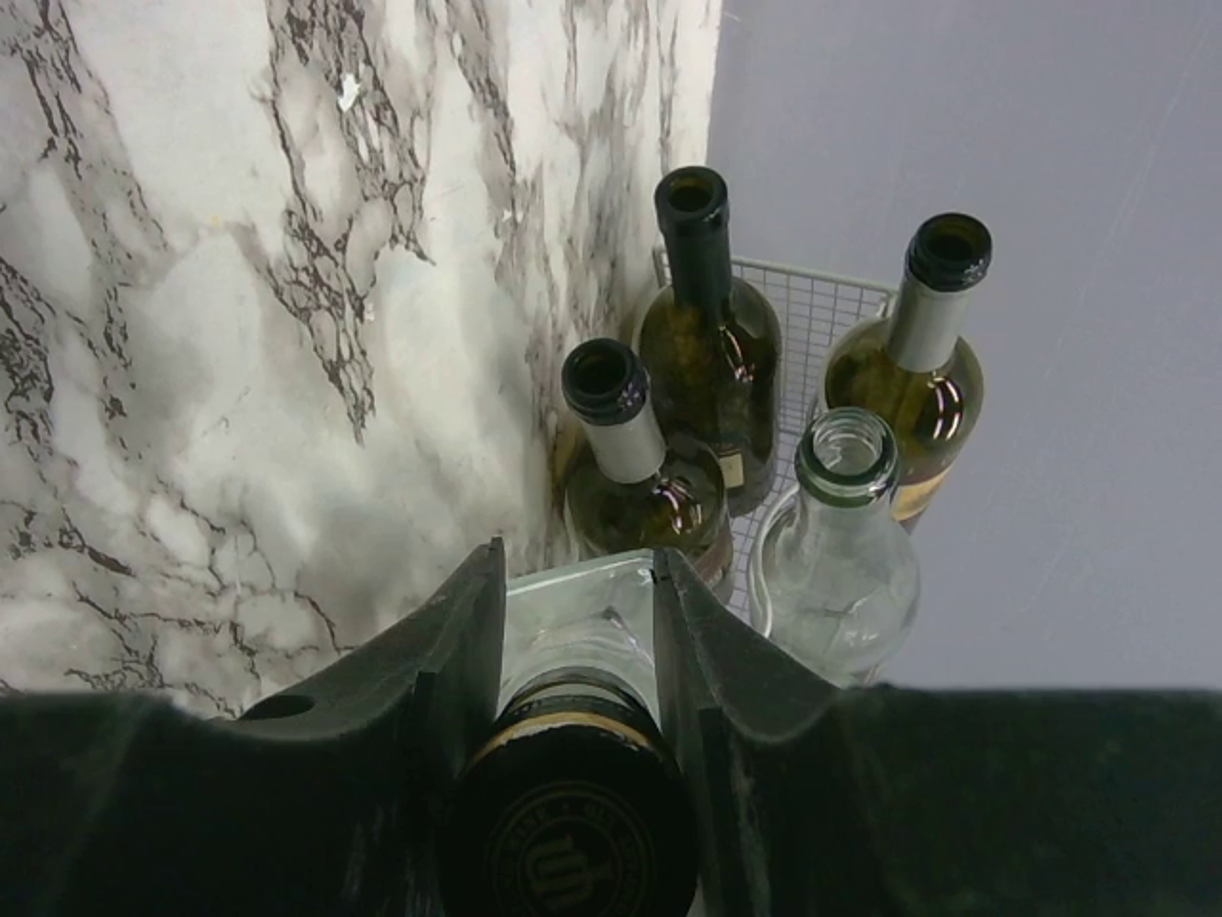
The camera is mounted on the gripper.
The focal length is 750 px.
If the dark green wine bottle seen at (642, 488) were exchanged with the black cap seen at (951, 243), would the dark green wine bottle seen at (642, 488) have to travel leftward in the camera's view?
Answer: no
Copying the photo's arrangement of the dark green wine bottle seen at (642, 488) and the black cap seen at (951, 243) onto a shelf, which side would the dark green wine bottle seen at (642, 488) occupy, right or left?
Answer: left
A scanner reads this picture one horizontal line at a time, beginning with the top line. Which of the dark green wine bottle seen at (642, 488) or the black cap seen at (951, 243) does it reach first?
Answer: the black cap
